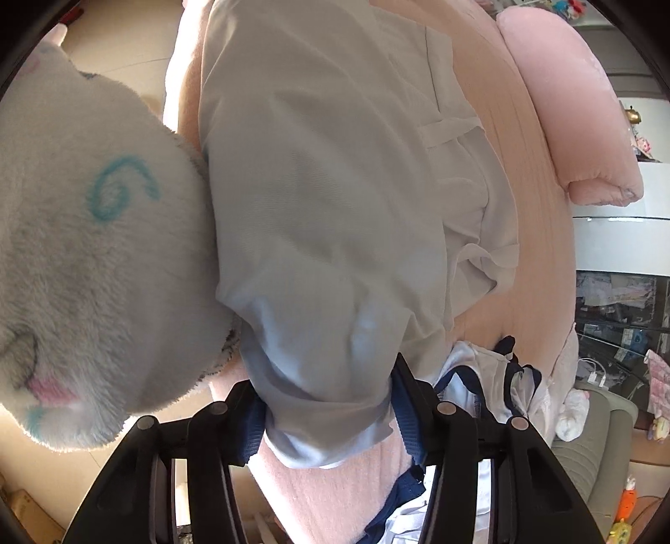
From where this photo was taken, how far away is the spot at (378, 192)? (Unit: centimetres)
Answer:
9.0
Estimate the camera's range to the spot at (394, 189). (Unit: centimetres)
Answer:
9.5
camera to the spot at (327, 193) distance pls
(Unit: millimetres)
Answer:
76
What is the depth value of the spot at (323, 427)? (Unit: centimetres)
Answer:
8.1
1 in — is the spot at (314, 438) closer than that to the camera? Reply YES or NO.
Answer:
NO
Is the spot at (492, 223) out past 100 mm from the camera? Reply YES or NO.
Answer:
YES
